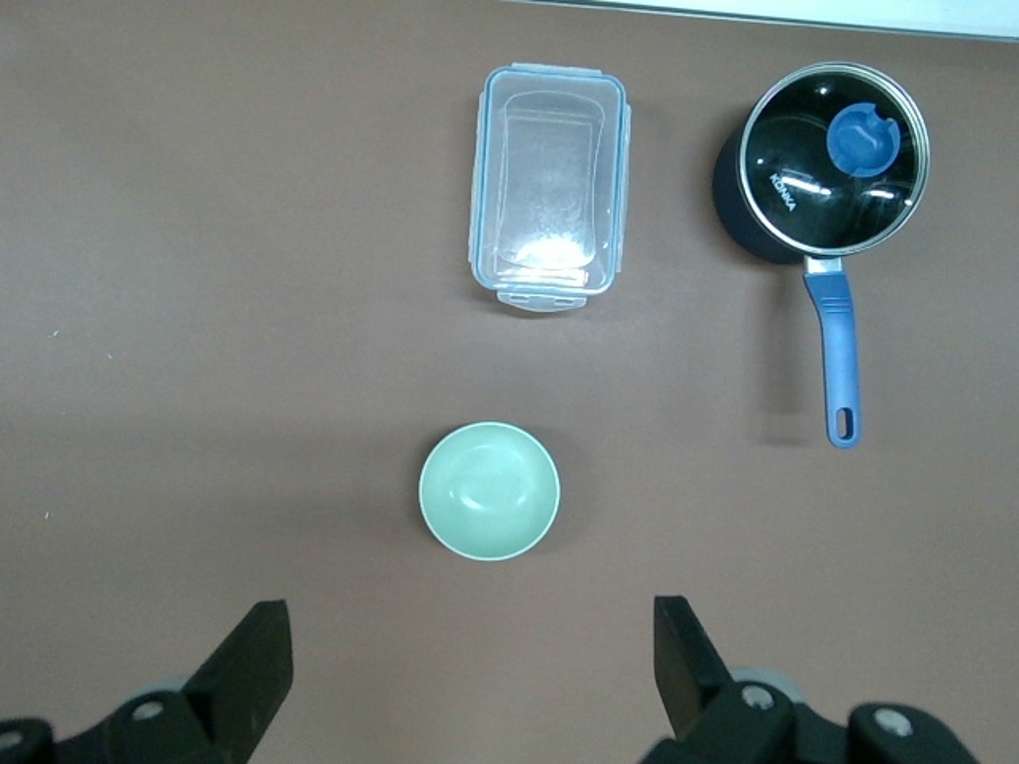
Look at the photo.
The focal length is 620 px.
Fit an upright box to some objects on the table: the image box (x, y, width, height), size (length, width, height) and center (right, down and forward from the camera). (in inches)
1. blue saucepan: [713, 62, 217, 385], [12.5, 6.6, 4.6], [12.0, -4.9, 22.5] in
2. clear plastic food container: [470, 64, 161, 248], [8.7, 5.7, 2.1], [1.5, -7.2, 23.6] in
3. mint green bowl: [419, 422, 141, 138], [5.3, 5.1, 1.4], [-0.8, 4.3, 24.4] in

